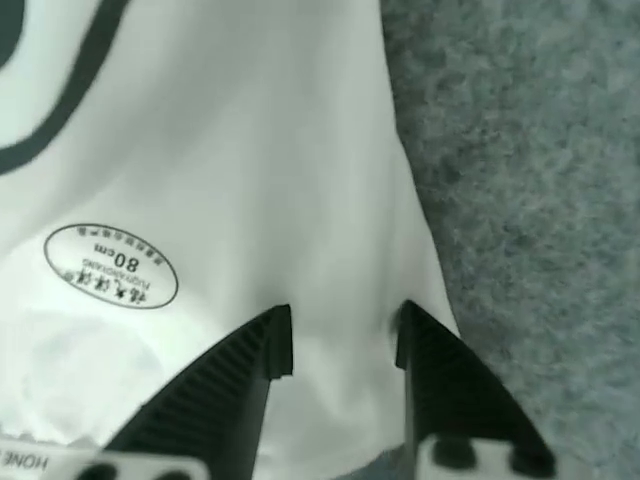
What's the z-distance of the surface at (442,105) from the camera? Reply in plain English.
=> 11.0 cm or so.
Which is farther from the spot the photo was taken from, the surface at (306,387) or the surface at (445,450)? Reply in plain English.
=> The surface at (306,387) is the farther one.
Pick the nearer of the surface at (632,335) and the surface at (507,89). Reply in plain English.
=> The surface at (507,89) is in front.
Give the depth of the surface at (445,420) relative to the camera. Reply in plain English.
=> I'd say 10.2 cm.
